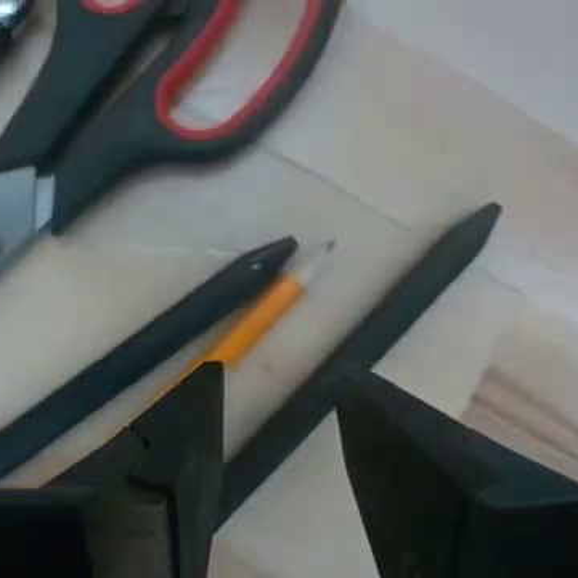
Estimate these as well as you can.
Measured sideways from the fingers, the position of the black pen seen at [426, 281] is 3.8 cm to the right.
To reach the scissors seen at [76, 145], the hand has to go left.
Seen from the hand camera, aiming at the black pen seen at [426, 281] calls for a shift up.
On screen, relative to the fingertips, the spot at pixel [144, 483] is lower.
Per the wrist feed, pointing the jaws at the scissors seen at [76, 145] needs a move up.
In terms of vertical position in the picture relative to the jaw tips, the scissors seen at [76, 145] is further up.
